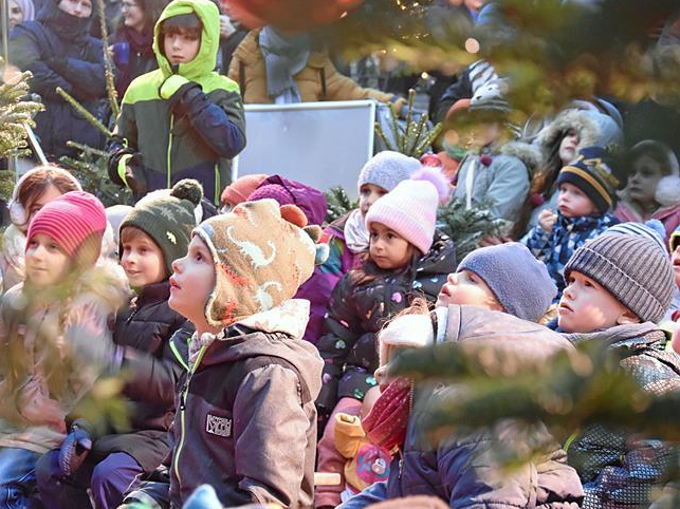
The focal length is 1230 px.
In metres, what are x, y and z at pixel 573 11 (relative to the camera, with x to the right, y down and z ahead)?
(0.16, -0.17, 0.87)

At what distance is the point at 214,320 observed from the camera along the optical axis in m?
3.48

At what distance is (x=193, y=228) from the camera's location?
13.5 feet

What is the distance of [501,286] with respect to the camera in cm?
384

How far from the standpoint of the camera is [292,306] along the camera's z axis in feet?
11.6

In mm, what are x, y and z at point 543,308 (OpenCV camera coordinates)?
(636, 171, 3911)

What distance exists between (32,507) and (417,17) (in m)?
3.27

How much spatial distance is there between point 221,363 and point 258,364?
0.12 meters

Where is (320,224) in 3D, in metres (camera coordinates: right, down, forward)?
(-0.09, -0.14, 5.66)

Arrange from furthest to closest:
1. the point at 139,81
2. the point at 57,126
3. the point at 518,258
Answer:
the point at 57,126
the point at 139,81
the point at 518,258

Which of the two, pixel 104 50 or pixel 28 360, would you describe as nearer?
pixel 28 360

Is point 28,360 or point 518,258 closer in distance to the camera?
point 28,360

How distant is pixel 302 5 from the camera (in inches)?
33.8

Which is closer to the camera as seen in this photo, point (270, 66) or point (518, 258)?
point (270, 66)

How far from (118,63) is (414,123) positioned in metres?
2.52

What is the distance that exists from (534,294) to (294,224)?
0.78 m

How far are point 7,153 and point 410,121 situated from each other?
3075mm

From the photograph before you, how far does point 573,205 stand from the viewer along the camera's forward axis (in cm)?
503

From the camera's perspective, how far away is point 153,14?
8.58m

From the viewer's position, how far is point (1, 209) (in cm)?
496

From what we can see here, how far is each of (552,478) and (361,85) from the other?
19.2 feet

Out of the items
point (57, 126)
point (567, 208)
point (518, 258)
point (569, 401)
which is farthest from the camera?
point (57, 126)

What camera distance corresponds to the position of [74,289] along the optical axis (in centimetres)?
117
